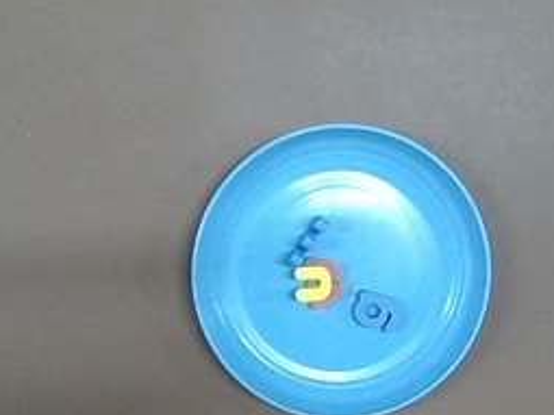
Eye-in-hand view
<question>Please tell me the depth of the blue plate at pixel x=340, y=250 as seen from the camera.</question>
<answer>About 57.0 centimeters.</answer>
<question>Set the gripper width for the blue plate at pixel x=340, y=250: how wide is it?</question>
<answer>About 19.7 centimeters.</answer>
